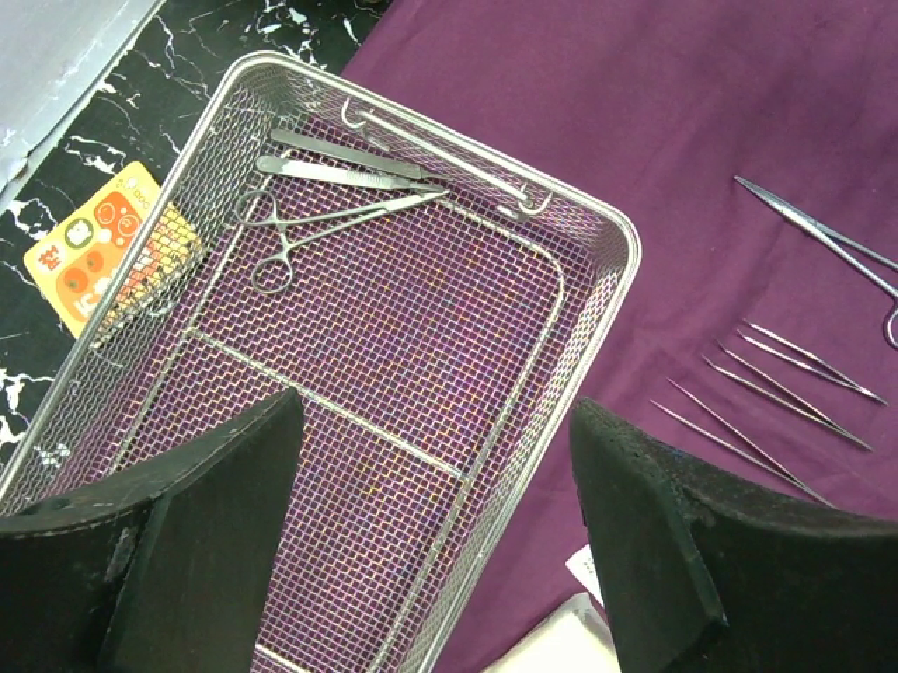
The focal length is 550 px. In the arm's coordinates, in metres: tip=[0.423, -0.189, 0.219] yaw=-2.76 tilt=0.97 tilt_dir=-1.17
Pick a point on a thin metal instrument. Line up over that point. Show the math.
Thin metal instrument: at (803, 220)
Spot straight below the gripper: (445, 401)
Error right in the picture ≈ 0.227 m
Error up in the picture ≈ 0.114 m
Picture right, in the arm's axes = (cos(yaw), sin(yaw)) = (cos(-2.76), sin(-2.76)) = (-0.928, -0.372)
Picture up, in the arm's axes = (-sin(yaw), cos(yaw)) = (0.372, -0.928)
Move = error right × picture right + error up × picture up = 0.227 × (-0.928, -0.372) + 0.114 × (0.372, -0.928) = (-0.168, -0.190) m
Target = tip + move = (0.423, -0.189) + (-0.168, -0.190) = (0.255, -0.379) m
Length of the move = √((-0.168)² + (-0.190)²) = 0.254 m
Lined up before the move (within 0.02 m)? 0.254 ≥ 0.02, so no
